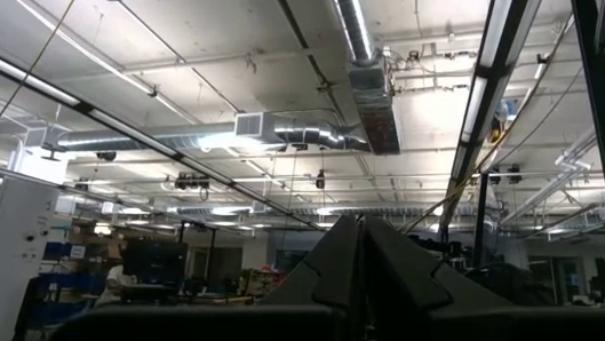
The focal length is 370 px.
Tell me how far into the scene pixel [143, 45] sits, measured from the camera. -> 267.6 cm
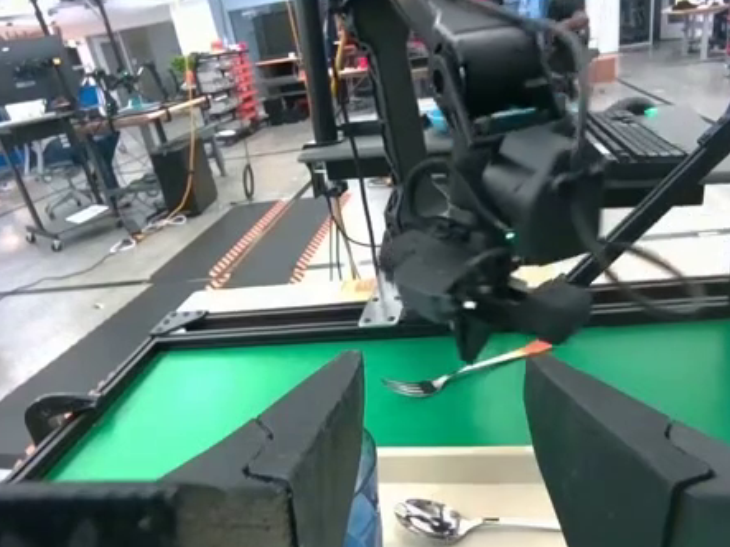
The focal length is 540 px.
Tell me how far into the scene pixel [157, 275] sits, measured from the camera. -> 339.7 cm
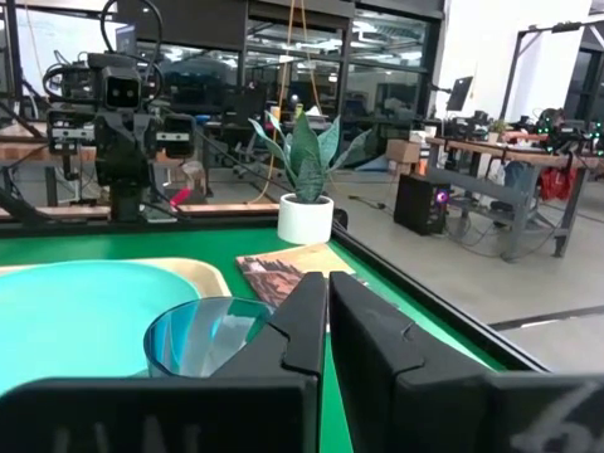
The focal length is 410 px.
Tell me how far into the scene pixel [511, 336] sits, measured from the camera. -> 208.5 cm
